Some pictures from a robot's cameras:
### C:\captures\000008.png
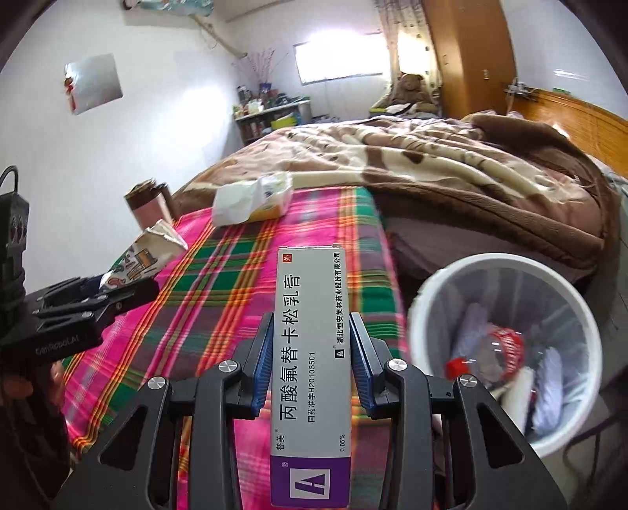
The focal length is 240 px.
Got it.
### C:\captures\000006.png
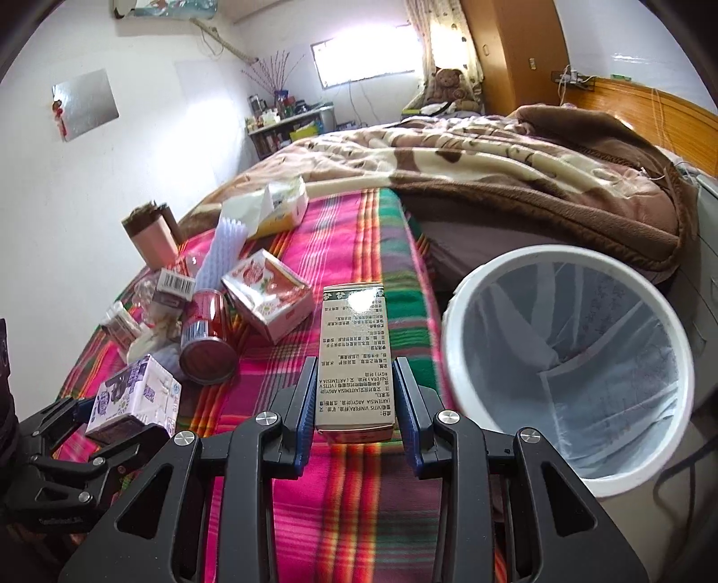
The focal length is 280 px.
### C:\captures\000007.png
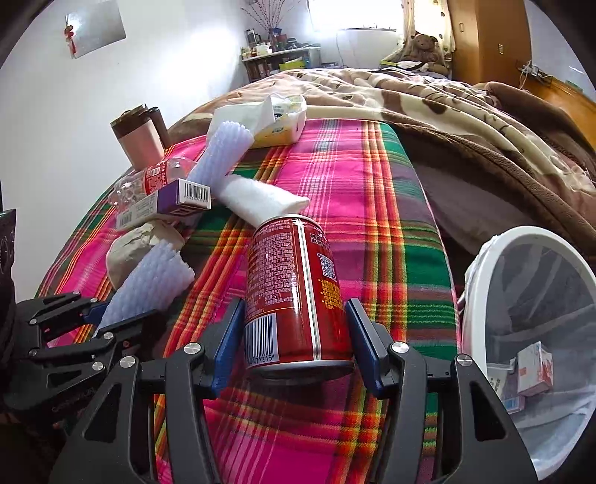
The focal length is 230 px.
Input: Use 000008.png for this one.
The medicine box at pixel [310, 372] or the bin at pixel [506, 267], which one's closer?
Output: That's the medicine box.
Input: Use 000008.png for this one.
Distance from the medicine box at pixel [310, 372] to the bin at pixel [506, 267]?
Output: Around 28.4 cm.
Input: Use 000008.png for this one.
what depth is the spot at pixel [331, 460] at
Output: The depth is 7.3 cm.
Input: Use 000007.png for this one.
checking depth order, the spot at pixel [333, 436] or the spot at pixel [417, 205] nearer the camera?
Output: the spot at pixel [333, 436]
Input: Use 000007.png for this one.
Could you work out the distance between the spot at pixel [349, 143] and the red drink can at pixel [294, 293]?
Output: Roughly 24.9 cm.
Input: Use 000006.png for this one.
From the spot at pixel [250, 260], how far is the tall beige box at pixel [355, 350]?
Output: About 17.1 cm, straight-line.
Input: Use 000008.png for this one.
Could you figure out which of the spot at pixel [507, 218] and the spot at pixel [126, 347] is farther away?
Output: The more distant is the spot at pixel [507, 218].
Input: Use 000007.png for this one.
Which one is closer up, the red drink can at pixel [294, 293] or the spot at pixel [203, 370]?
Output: Pretty sure it's the spot at pixel [203, 370].
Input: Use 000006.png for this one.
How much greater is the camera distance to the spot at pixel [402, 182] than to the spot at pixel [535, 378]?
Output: Roughly 27.5 cm farther from the camera.
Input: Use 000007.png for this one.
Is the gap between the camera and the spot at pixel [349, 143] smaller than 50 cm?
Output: Yes.
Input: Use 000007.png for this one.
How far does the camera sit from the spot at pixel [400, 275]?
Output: 14.4 cm, roughly.
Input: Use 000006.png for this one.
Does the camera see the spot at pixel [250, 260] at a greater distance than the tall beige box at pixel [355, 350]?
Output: Yes.
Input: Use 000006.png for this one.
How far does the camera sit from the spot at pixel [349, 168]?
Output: 77.5 cm, roughly.
